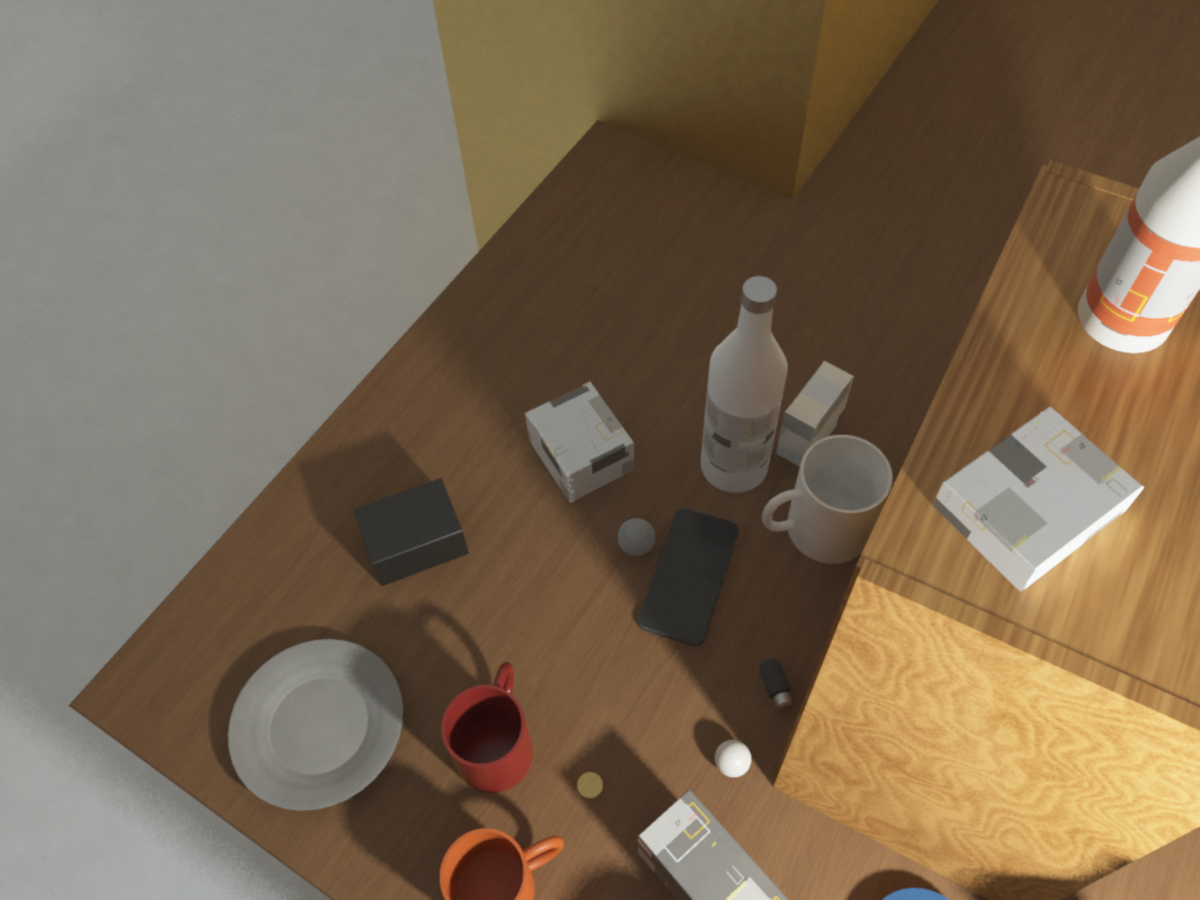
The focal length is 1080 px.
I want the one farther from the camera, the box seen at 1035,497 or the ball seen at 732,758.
ball
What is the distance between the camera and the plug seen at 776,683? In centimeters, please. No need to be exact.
106
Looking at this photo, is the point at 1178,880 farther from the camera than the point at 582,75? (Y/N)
N
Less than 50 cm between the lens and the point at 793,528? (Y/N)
N
